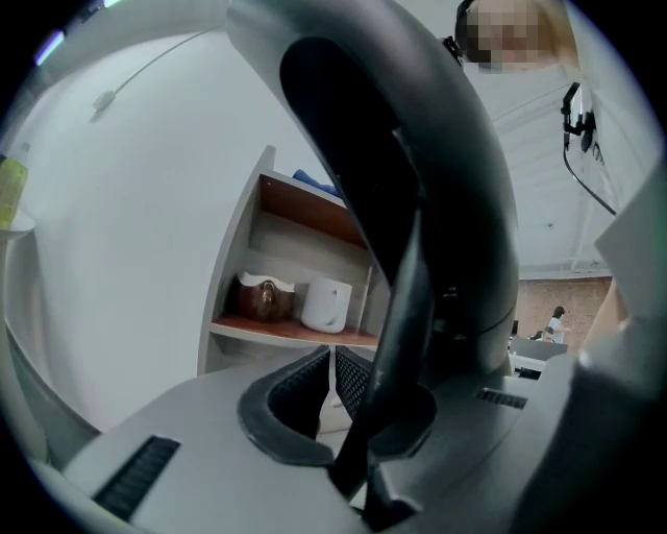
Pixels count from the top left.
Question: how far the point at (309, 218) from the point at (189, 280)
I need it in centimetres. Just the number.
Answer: 29.3

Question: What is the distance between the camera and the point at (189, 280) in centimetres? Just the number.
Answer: 26.9

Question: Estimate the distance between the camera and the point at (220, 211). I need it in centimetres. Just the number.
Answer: 30.3

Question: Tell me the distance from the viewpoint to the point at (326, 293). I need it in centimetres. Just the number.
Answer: 26.5

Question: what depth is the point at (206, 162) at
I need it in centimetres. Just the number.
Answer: 29.1

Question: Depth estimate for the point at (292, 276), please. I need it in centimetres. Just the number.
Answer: 32.3

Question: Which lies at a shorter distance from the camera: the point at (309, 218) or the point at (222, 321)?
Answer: point at (222, 321)

